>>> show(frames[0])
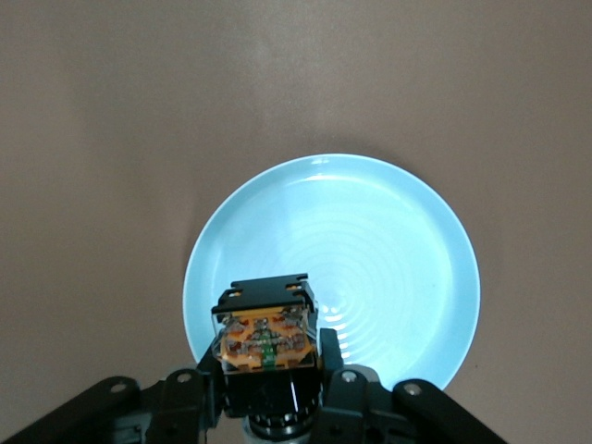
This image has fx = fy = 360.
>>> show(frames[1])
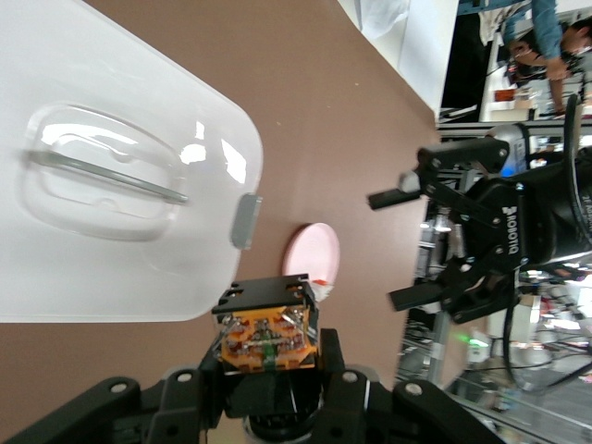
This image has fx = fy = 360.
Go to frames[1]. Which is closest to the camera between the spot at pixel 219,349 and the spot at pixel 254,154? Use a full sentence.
In the depth comparison of the spot at pixel 219,349 and the spot at pixel 254,154, the closer one is the spot at pixel 219,349.
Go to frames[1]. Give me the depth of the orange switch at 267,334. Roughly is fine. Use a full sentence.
The orange switch at 267,334 appears at a camera distance of 12 cm.
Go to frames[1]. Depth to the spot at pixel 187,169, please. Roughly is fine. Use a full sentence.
The distance between the camera and the spot at pixel 187,169 comes out to 34 cm.
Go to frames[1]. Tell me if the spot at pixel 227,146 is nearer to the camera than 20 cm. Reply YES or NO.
NO.
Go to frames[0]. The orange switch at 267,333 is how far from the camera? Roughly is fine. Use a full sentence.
Looking through the camera, the orange switch at 267,333 is about 13 cm away.
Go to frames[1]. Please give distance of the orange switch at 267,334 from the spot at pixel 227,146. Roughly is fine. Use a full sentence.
The segment joining the orange switch at 267,334 and the spot at pixel 227,146 has a length of 29 cm.
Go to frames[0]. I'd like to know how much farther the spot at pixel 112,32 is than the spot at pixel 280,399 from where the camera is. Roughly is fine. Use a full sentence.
The depth offset of the spot at pixel 112,32 relative to the spot at pixel 280,399 is 9 cm.
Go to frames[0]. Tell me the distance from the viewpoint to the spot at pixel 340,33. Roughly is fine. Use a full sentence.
The spot at pixel 340,33 lies at roughly 22 cm from the camera.
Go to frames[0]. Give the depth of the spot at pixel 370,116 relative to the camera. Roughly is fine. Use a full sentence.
The distance between the lens and the spot at pixel 370,116 is 23 cm.
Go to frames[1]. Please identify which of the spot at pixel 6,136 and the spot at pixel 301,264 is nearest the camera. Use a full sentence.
Between the spot at pixel 6,136 and the spot at pixel 301,264, the one that comes first in depth is the spot at pixel 6,136.
